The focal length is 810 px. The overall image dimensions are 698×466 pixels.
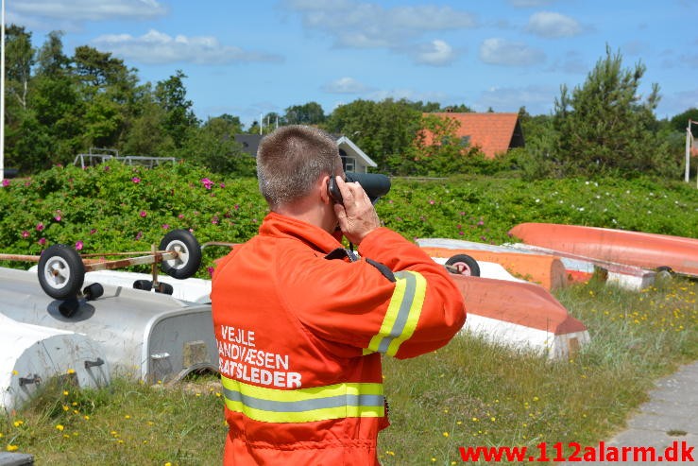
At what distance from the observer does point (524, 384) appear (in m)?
6.38

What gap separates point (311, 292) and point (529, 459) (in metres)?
3.56

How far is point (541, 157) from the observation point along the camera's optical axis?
2369 centimetres

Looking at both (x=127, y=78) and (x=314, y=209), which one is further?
(x=127, y=78)

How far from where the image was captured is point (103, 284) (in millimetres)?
6410

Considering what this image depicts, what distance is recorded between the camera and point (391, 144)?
1913 inches

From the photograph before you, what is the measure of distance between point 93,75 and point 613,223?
232 ft

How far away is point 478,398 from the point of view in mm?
5988

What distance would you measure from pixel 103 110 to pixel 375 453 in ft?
188

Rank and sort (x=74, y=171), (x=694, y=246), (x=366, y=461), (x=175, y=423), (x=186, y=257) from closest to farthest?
(x=366, y=461) < (x=175, y=423) < (x=186, y=257) < (x=74, y=171) < (x=694, y=246)

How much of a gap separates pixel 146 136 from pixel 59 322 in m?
51.2

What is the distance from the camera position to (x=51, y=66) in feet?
238

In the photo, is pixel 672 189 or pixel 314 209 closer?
pixel 314 209

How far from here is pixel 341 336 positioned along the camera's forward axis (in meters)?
2.14

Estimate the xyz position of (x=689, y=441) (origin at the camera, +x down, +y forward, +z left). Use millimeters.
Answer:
(1465, 5711, -2394)

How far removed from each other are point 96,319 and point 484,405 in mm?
2846

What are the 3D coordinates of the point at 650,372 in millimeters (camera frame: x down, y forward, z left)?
(1298, 7555, -2798)

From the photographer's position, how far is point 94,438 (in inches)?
187

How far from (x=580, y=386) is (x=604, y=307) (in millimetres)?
3396

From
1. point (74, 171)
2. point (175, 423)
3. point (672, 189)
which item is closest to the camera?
point (175, 423)

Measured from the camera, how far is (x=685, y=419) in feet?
20.6

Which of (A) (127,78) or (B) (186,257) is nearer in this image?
(B) (186,257)

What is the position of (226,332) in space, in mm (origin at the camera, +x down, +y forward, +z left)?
(293, 2402, 363)
